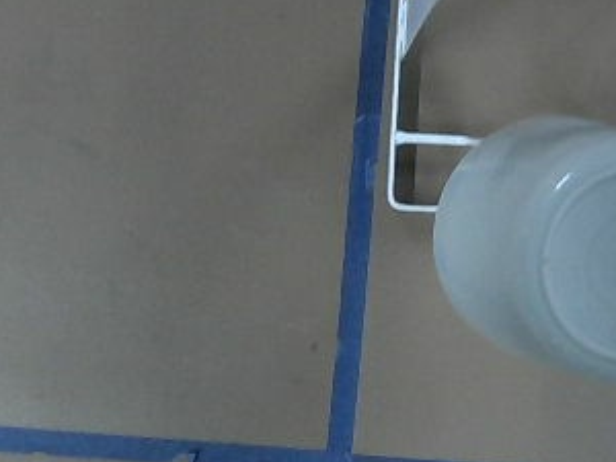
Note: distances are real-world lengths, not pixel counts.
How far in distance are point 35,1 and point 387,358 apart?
0.627ft

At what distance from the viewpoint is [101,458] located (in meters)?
0.378

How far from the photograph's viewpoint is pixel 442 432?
372mm

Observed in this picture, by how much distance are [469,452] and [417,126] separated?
0.428 feet

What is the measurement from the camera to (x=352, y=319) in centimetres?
37.1

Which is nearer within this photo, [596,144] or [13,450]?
[596,144]

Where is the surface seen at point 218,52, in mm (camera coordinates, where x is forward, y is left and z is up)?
(368, 34, 68)

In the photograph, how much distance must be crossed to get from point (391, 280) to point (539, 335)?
0.512 ft

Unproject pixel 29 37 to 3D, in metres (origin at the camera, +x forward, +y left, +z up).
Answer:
(0.371, 0.105, 0.073)

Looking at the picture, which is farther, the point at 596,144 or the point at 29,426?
the point at 29,426

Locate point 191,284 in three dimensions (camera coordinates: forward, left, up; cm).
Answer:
(37.3, 4.4, -2.1)

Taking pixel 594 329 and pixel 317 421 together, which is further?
pixel 317 421

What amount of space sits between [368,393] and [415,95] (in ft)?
0.387

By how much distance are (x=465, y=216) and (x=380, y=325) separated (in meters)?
0.117

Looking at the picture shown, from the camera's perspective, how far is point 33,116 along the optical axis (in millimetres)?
372

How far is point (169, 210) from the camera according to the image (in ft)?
1.220

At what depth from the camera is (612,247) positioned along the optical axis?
0.210 m

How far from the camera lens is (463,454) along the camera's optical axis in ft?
1.220

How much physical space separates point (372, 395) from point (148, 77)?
15.0cm

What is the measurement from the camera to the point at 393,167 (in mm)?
362

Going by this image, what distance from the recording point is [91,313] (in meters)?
0.375
